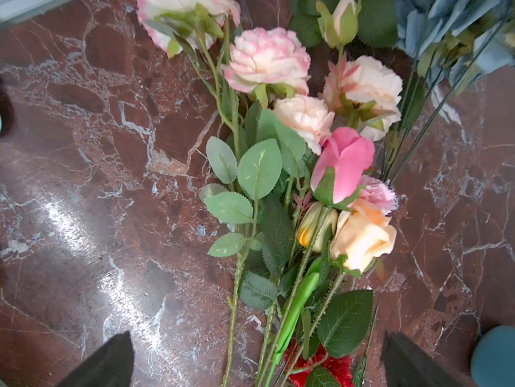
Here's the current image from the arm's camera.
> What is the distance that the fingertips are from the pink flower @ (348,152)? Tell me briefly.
Measured at the fingertips, my distance to the pink flower @ (348,152) is 14.7 cm.
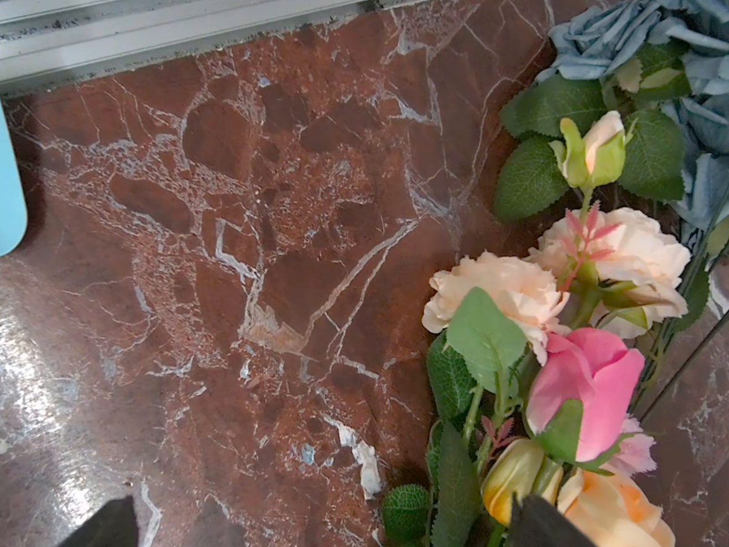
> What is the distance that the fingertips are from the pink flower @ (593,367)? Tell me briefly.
Measured at the fingertips, my distance to the pink flower @ (593,367) is 14.5 cm.
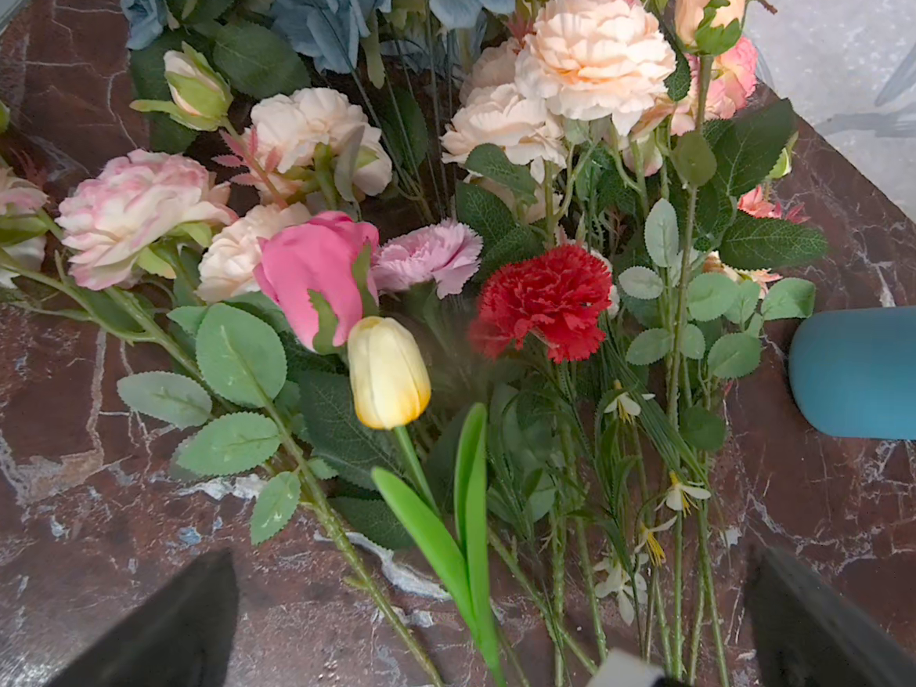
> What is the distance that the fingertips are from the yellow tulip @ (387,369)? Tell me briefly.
Measured at the fingertips, my distance to the yellow tulip @ (387,369) is 12.4 cm.
